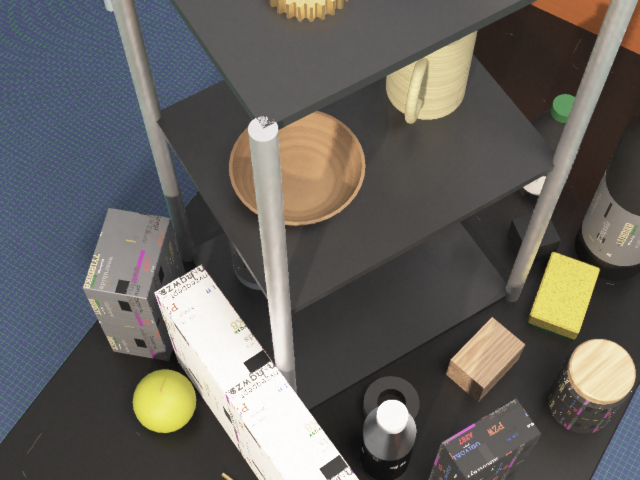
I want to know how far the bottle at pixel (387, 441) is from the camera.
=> The camera depth at the bottle at pixel (387, 441) is 101.2 centimetres.
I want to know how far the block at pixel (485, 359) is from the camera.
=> The camera depth at the block at pixel (485, 359) is 114.0 centimetres.
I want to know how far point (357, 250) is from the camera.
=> The camera depth at point (357, 250) is 92.1 centimetres.
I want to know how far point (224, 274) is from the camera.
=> The camera depth at point (224, 274) is 123.1 centimetres.
